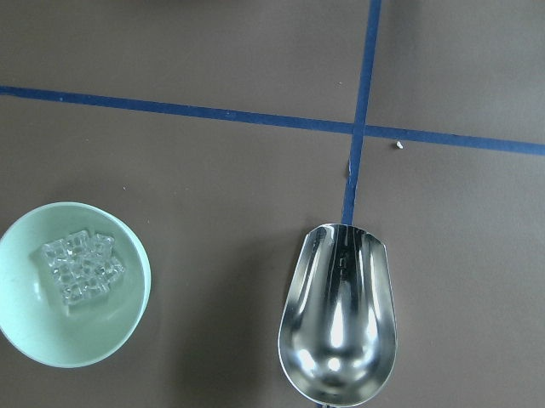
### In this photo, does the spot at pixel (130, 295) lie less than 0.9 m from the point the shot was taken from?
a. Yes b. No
a.

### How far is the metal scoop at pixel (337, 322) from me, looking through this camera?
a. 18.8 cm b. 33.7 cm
b.

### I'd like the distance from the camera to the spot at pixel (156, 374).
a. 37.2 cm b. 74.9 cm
a.

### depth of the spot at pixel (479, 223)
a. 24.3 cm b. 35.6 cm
b.

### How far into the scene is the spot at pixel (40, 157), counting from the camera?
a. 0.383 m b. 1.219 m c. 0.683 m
a.

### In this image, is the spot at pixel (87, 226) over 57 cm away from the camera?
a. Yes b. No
b.

